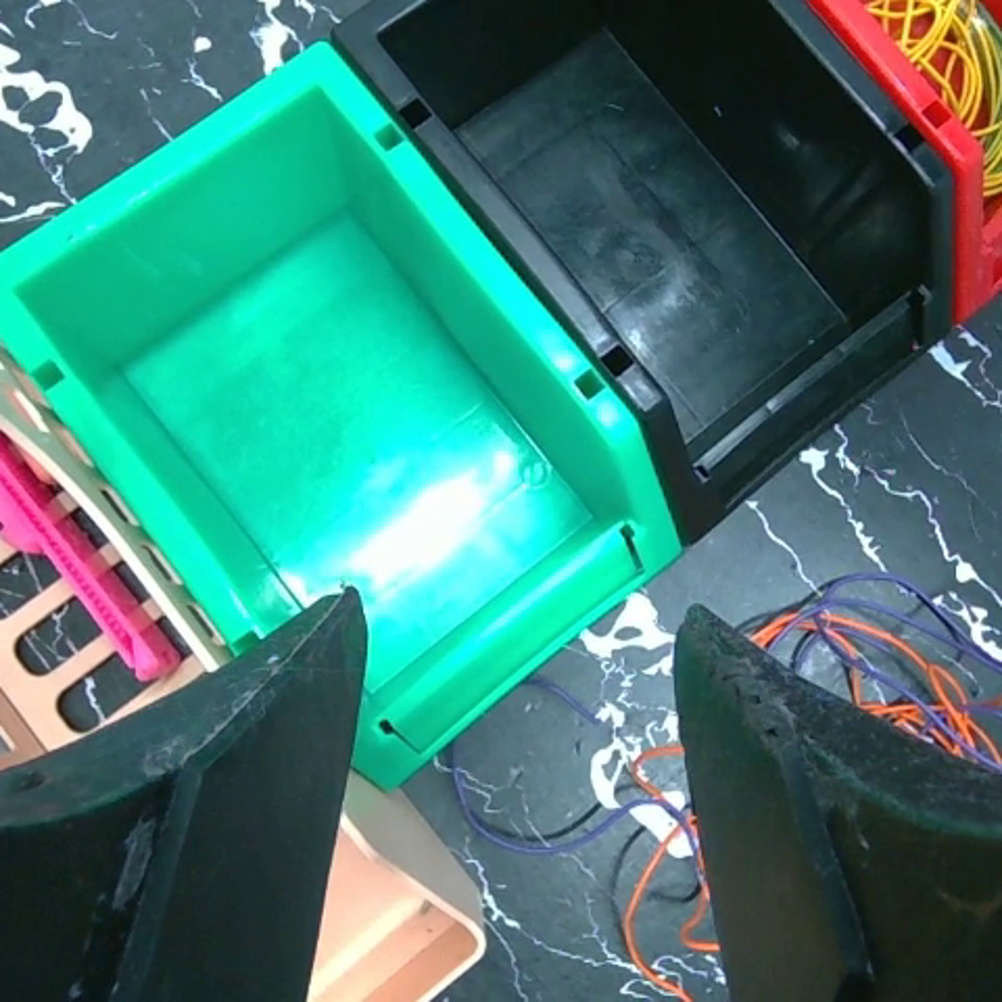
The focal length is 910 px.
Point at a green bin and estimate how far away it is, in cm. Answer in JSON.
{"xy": [299, 360], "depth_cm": 31.7}
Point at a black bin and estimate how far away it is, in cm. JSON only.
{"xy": [700, 178], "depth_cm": 33.5}
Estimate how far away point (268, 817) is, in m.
0.096
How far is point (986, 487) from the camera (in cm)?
33.3
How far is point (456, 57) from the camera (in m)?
0.288
